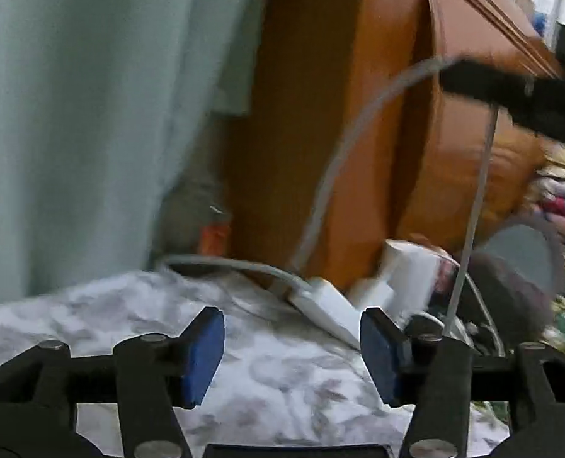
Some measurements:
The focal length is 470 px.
Q1. I need to know: is point column 357, row 307 over 360 millimeters from the camera?
A1. Yes

Q2. What's the z-distance of point column 326, row 336 from the camera?
A2. 498 millimeters or so.

Q3. Has point column 523, row 120 got more than 380 millimeters of space between it and the camera?
A3. No

Q4. From point column 89, row 30, how far is point column 523, row 120?
A4. Just about 353 millimeters.

Q5. Say which is more distant from the camera: point column 434, row 165 or point column 16, row 241.
A5. The more distant is point column 434, row 165.

Q6. How far off is point column 74, row 321 from whoever took this picture?
A6. Point column 74, row 321 sits about 425 millimeters away.

